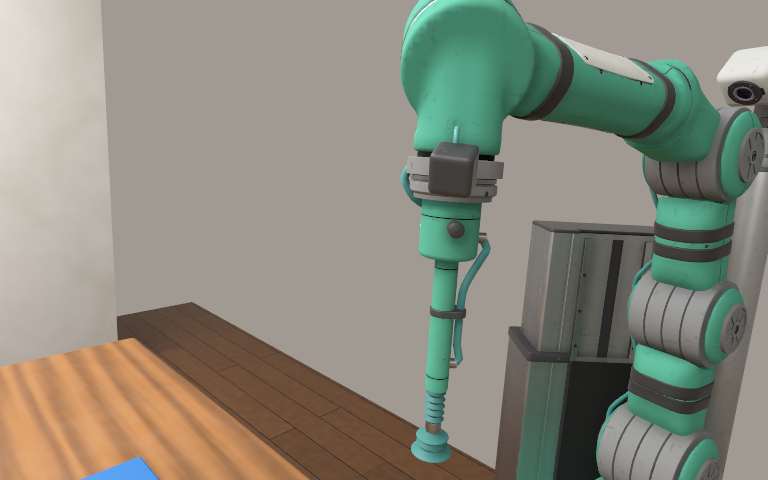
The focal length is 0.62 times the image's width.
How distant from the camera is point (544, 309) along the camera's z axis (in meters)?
0.795

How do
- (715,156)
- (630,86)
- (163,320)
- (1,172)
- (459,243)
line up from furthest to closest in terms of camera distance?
(163,320)
(1,172)
(715,156)
(630,86)
(459,243)

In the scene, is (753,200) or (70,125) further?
(70,125)

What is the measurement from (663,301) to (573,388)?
0.931 ft

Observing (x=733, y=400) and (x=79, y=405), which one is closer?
(x=733, y=400)

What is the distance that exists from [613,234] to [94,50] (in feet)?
8.230

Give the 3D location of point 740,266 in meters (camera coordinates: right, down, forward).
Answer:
(0.518, 0.039, 0.708)

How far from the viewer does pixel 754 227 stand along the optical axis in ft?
2.275

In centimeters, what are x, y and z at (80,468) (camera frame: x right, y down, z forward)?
(-46.7, 35.2, 75.0)

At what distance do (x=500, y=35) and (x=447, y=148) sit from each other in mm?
95

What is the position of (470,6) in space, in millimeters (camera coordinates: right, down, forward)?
(52, -141, 295)

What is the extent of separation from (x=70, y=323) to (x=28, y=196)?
0.658 m

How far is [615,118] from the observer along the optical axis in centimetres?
41.9

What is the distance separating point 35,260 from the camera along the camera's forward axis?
230.2cm

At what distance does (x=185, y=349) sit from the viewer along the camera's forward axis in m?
3.027

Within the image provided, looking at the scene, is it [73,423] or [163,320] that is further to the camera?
[163,320]

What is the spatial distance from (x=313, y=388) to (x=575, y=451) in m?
1.975

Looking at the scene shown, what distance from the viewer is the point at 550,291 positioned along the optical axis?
2.590ft

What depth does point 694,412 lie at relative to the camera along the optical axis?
592 mm

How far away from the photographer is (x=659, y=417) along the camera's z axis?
612 mm

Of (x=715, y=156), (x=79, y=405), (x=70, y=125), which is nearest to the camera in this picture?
(x=715, y=156)

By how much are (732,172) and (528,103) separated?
0.986ft

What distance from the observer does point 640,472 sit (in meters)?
0.606
